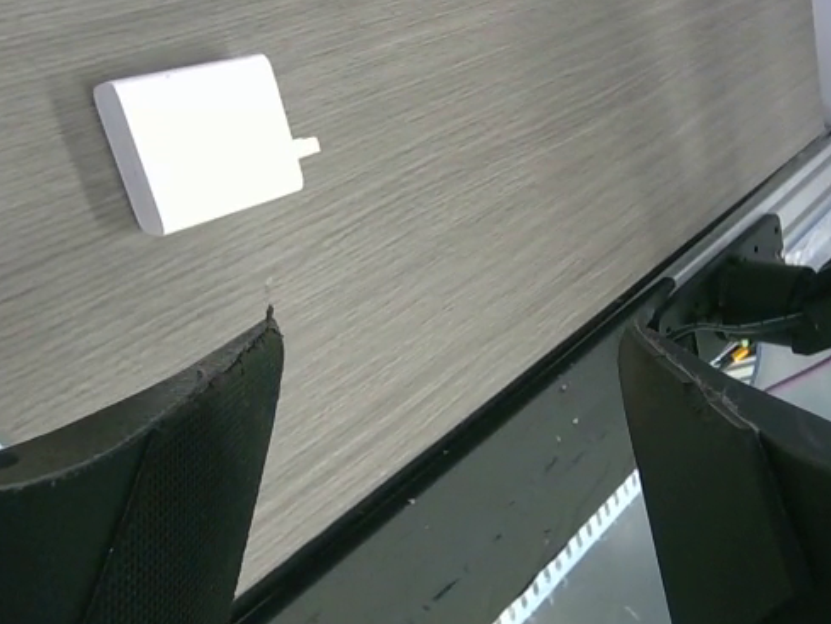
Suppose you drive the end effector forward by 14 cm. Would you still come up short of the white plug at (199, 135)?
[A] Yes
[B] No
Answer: B
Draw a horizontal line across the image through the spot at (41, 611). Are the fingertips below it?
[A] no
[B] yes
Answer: A
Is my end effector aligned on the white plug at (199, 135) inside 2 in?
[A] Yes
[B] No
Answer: B
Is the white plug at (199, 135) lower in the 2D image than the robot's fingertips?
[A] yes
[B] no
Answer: B
